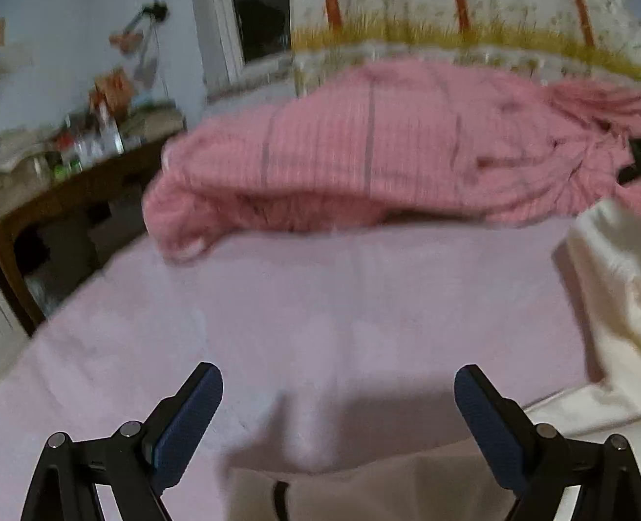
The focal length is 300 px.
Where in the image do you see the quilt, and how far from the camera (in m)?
(386, 151), 0.313 m

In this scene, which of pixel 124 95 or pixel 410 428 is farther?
pixel 124 95

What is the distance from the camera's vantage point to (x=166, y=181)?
1.155 ft

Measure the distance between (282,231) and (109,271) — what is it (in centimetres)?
33.2

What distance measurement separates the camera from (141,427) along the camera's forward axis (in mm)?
66

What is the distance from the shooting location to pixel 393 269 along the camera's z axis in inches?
11.59

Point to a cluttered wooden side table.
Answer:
[68,170]

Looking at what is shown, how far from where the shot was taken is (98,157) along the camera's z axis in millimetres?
798

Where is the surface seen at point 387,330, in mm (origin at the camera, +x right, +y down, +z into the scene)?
(51, 53, 220)

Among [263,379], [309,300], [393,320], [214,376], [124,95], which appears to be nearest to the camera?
[214,376]

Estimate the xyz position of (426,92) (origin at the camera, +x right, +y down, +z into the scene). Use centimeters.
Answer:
(14.2, -23.6, 35.1)

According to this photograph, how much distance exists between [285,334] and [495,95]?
504 millimetres

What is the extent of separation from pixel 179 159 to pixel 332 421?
14.62 inches

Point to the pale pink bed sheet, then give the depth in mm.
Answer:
[327,297], 273 mm

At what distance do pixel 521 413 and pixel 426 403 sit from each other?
0.313 feet

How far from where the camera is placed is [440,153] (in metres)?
0.317

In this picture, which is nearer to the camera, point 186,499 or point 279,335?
point 186,499

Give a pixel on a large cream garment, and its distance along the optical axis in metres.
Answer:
[365, 518], 0.096 metres

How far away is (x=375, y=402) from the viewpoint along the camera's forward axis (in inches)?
6.49

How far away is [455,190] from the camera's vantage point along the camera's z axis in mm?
324

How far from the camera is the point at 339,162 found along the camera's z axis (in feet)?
1.031
